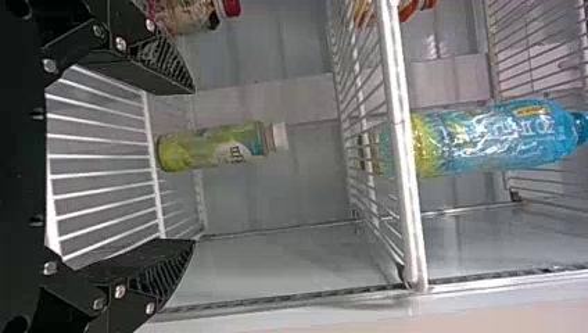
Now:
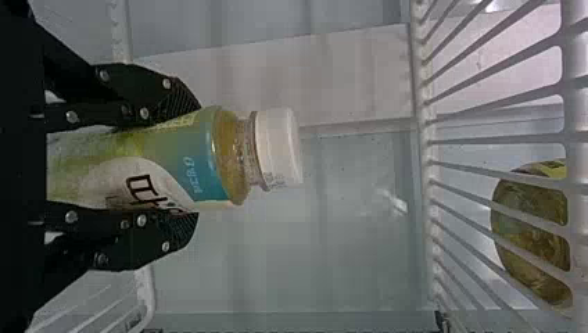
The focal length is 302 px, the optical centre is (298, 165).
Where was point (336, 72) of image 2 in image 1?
[300, 97]
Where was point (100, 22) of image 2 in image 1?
hidden
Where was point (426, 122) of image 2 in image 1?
[343, 120]
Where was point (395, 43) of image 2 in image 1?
[328, 81]
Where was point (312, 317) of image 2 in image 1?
[294, 222]
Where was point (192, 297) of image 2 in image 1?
[228, 219]
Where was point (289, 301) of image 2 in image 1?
[281, 216]
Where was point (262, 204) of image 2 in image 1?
[265, 166]
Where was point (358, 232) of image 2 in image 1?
[315, 177]
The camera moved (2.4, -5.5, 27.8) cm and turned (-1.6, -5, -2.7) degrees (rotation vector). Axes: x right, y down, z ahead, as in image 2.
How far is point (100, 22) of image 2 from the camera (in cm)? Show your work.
In image 1: hidden, so can't triangulate
Depth: about 29.4 cm
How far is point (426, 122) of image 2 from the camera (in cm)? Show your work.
In image 1: (343, 120)
Lens distortion: small
Corrected for the turn = (343, 120) rotated by (1.6, 5, 2.7) degrees = (373, 113)
Shift in x = 373 - 426 = -53 px
Pixels from centre = 373 - 298 = 75 px
Depth = (focal length * move right - pixels from centre * move ahead) / shift = (302 * 2.4 - 75 * 27.8) / (-53) = (724.8 - 2085) / (-53) = -1360.2 / (-53) = 25.7 cm
